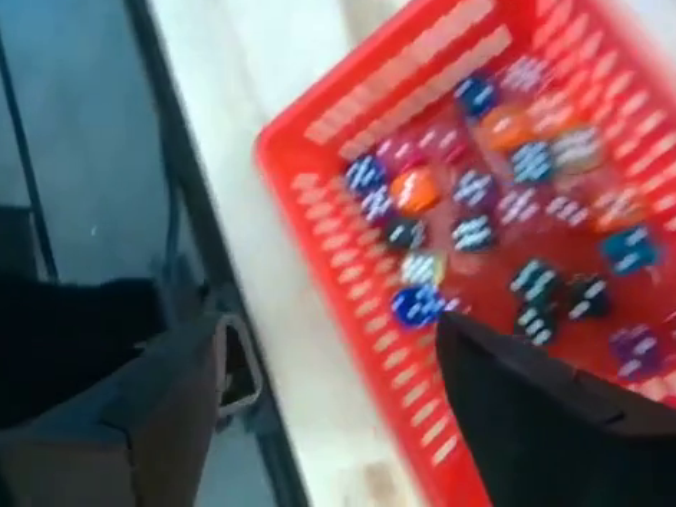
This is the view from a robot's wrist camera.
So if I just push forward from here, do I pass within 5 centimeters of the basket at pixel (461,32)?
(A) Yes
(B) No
B
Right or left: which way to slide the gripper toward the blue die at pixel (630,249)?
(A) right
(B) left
A
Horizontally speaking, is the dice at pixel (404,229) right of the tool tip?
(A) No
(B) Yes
B
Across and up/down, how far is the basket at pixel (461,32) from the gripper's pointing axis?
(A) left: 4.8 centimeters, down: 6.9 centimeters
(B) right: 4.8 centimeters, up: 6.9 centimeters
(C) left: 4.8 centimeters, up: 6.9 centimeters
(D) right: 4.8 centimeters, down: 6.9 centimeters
B
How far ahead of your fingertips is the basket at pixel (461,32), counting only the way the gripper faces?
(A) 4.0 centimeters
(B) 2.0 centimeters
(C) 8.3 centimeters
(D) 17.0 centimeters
C
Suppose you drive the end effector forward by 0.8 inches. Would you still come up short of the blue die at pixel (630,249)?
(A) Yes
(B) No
A
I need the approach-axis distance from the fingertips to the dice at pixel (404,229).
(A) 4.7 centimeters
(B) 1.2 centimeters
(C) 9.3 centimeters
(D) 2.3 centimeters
C
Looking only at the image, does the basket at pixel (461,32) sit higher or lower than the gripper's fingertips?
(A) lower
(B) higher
B
